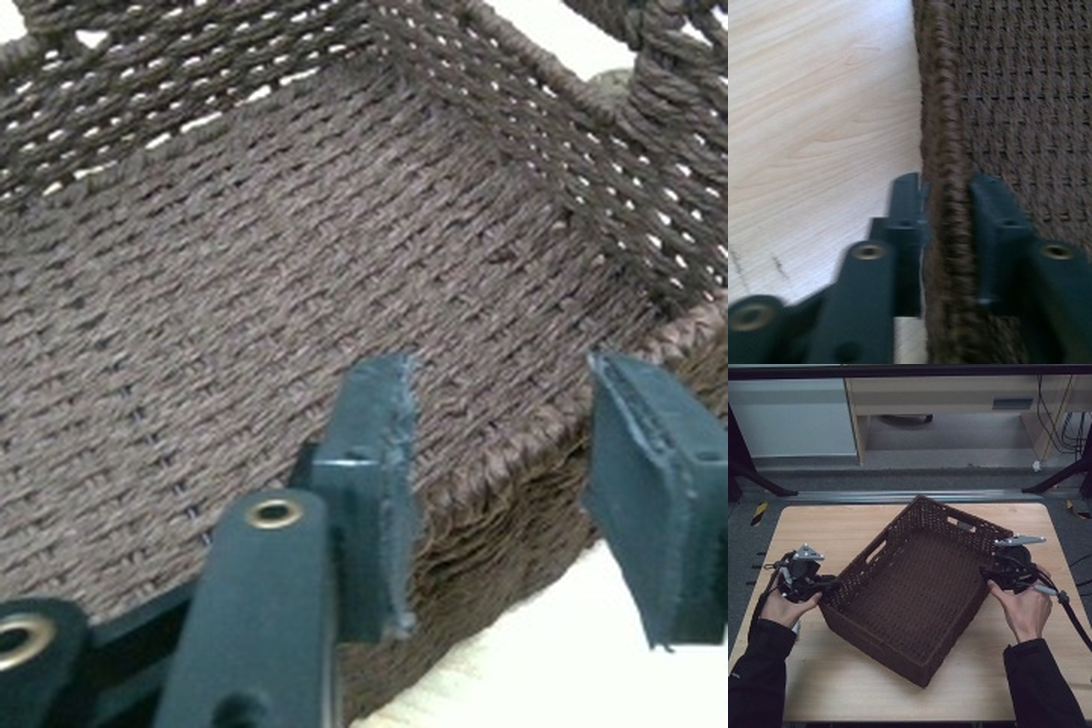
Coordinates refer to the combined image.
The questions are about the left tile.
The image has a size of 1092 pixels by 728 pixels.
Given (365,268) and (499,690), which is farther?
(365,268)

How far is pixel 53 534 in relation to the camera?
0.222 meters

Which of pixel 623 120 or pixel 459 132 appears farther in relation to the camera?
pixel 459 132

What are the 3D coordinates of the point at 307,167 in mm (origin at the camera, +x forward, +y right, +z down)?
(291, -23, -85)

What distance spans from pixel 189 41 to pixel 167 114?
0.032 metres

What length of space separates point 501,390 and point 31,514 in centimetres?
16.1

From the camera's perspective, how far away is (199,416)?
0.237m

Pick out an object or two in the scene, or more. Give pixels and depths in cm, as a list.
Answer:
- basket [108, 350]: 25.5 cm

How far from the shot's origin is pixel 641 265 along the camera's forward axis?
0.787 ft

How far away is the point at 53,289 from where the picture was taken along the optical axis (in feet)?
0.891

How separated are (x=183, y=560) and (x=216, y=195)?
15.2 centimetres

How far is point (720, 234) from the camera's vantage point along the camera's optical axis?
0.707 ft

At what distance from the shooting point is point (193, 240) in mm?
276

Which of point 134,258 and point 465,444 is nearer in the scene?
point 465,444

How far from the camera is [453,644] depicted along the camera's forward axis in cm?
19.5

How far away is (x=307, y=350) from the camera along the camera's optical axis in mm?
243

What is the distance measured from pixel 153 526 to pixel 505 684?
121 mm

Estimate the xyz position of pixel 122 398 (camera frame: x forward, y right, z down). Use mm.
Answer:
(244, -84, 12)
